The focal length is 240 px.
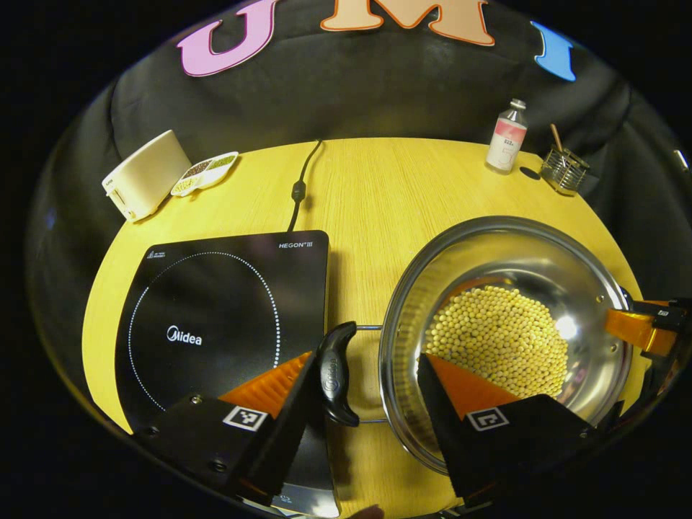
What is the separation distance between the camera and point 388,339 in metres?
0.128

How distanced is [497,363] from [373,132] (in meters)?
0.549

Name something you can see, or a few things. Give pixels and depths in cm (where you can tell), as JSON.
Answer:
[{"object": "induction cooktop", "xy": [216, 325], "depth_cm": 16.6}, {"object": "yellow table", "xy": [375, 188], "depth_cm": 33.9}, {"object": "white box", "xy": [140, 176]}, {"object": "small dish", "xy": [204, 172], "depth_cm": 41.4}, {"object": "bottle", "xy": [507, 137], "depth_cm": 29.1}, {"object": "pot", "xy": [533, 244], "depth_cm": 15.9}]

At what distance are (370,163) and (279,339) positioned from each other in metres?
0.367

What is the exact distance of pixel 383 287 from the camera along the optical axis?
0.767ft

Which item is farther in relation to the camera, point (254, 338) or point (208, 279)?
point (208, 279)

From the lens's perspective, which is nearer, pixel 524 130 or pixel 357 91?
pixel 524 130

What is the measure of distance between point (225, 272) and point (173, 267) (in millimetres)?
86

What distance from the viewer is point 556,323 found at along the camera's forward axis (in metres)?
0.154

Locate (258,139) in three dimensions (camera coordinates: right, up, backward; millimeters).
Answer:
(-219, 326, -458)

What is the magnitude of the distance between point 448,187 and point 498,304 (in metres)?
0.242

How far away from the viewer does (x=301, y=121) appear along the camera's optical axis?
43.1 centimetres

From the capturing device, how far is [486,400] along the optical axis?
70 mm

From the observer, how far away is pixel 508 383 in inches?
5.35

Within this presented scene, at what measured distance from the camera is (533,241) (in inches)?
6.19

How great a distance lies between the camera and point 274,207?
33.0cm

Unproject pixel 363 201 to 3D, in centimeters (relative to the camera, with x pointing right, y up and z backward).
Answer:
(2.4, 9.5, -32.1)

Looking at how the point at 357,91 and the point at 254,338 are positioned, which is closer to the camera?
the point at 254,338
